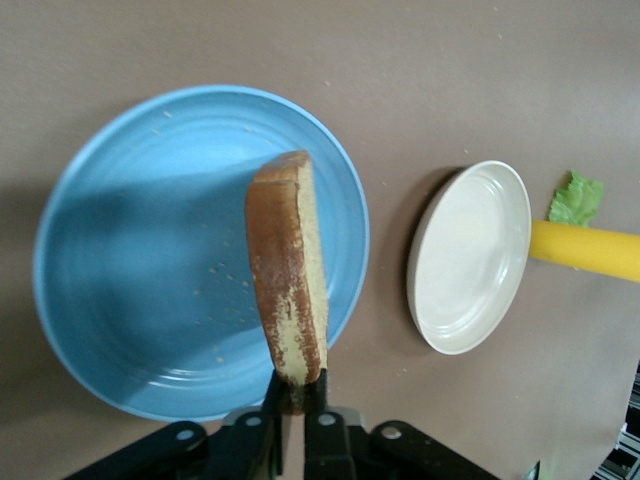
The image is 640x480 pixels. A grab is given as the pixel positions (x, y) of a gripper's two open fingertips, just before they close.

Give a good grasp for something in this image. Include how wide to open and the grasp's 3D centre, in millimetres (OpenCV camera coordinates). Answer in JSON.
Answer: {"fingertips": [[443, 162], [468, 222]], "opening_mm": 81, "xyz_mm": [133, -50, 384]}

